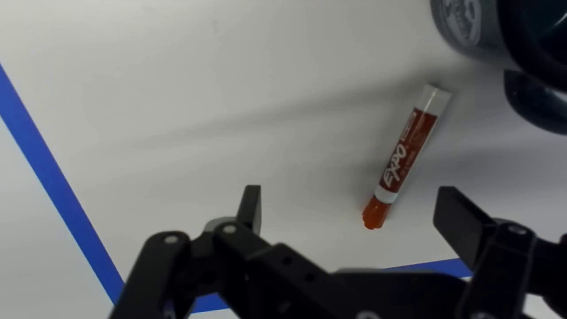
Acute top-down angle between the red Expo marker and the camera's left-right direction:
71 degrees
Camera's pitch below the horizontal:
65 degrees
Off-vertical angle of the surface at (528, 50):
86 degrees
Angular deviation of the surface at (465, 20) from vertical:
4 degrees
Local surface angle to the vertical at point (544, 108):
18 degrees
